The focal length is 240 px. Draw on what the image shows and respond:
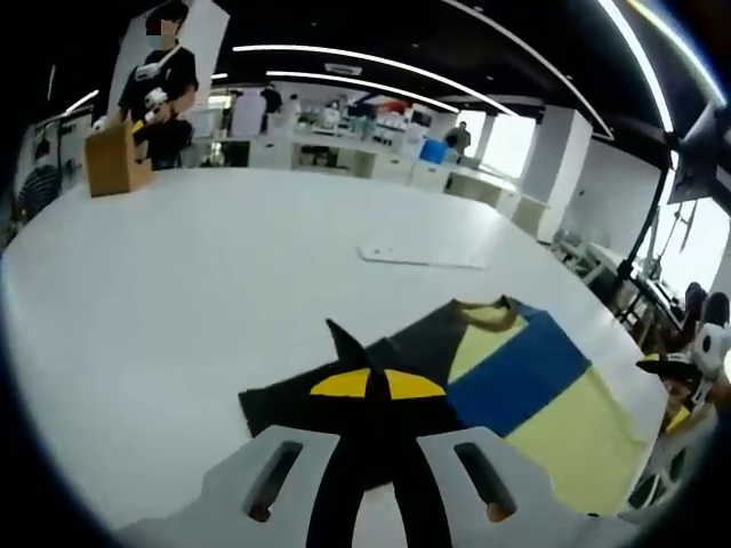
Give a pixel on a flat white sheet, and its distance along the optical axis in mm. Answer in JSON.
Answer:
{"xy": [423, 257], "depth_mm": 464}

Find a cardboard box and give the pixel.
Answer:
(114, 159)

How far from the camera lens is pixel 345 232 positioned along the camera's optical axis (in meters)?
0.487

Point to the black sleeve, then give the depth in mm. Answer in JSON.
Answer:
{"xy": [423, 343], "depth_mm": 279}

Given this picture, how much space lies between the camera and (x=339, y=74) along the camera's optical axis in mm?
4778

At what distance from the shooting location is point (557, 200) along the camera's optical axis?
10.752 feet

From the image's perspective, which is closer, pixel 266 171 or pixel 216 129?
pixel 266 171

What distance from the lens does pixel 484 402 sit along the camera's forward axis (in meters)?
0.214

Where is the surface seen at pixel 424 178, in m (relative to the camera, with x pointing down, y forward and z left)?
(-0.906, 2.301, -0.486)

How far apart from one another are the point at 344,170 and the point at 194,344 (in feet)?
14.926

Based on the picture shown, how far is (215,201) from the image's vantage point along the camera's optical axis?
1.629ft

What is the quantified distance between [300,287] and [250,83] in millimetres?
6960

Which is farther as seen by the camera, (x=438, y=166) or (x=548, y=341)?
(x=438, y=166)

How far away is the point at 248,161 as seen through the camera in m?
1.814

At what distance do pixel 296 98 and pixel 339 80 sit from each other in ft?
4.113

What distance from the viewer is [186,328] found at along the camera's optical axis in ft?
0.687

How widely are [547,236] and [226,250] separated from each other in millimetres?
4786

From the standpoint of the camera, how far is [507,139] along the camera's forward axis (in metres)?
4.564

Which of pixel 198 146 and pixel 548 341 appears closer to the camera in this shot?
pixel 548 341

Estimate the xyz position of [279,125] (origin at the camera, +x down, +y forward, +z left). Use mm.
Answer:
(-1289, 1783, 868)
